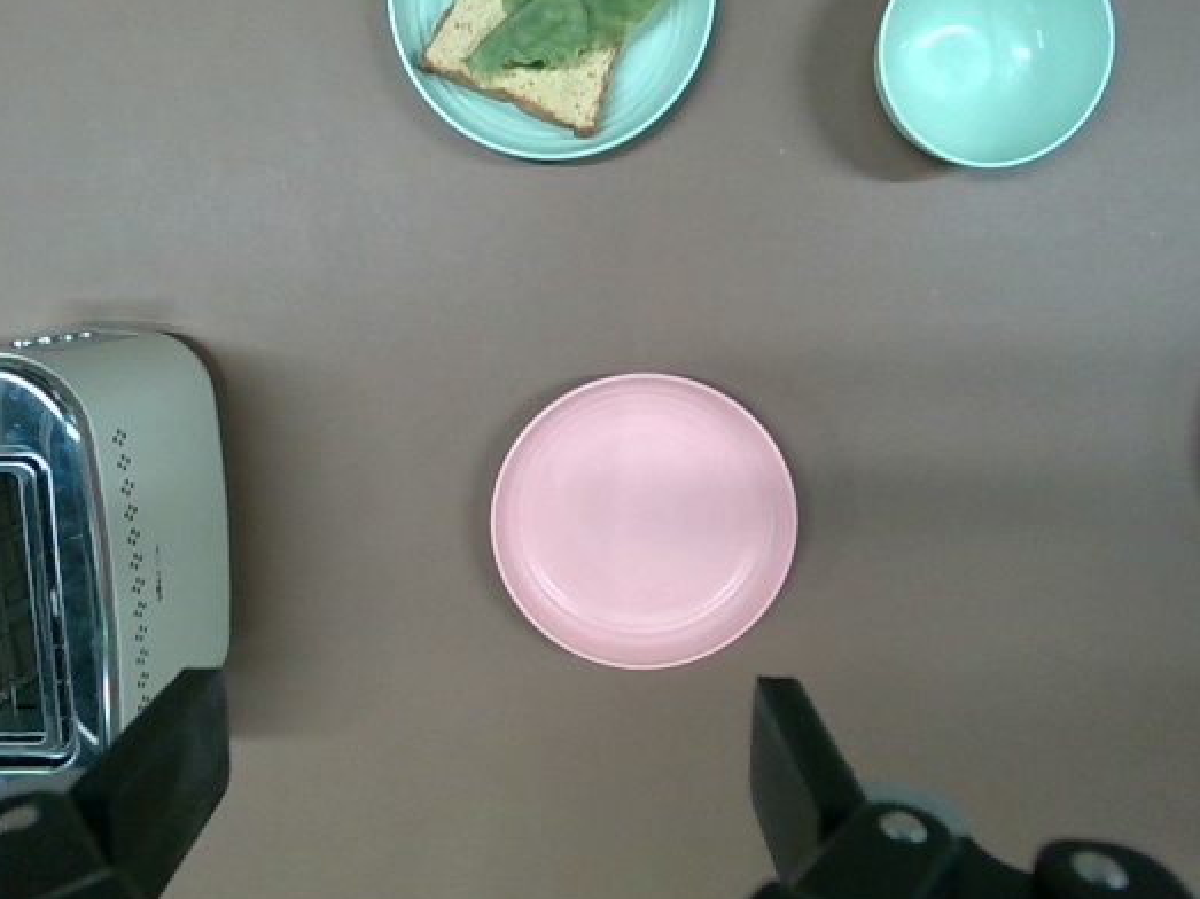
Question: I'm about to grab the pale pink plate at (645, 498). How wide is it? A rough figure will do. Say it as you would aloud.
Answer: Eight inches

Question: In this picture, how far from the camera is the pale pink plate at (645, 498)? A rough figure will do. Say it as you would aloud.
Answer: Twenty-three inches

